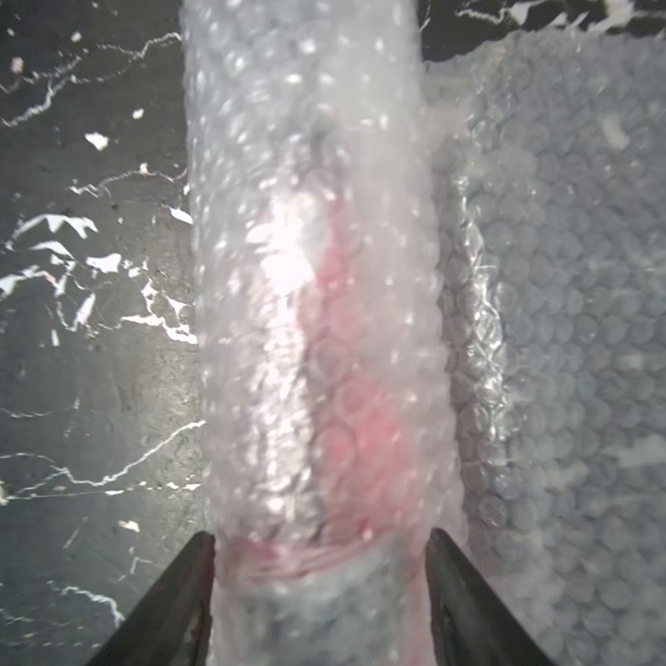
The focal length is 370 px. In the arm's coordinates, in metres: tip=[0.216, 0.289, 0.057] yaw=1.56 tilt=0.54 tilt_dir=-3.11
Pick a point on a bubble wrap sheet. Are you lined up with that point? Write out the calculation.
Bubble wrap sheet: at (653, 188)
Spot straight below the gripper: (327, 487)
Error right in the picture ≈ 0.123 m
Error up in the picture ≈ 0.108 m
Picture right, in the arm's axes = (cos(yaw), sin(yaw)) = (cos(1.56), sin(1.56)) = (0.011, 1.000)
Picture up, in the arm's axes = (-sin(yaw), cos(yaw)) = (-1.000, 0.011)
Move = error right × picture right + error up × picture up = 0.123 × (0.011, 1.000) + 0.108 × (-1.000, 0.011) = (-0.107, 0.124) m
Target = tip + move = (0.216, 0.289) + (-0.107, 0.124) = (0.109, 0.413) m
Length of the move = √((-0.107)² + 0.124²) = 0.164 m
Lined up (within 0.02 m)? 0.164 ≥ 0.02, so no
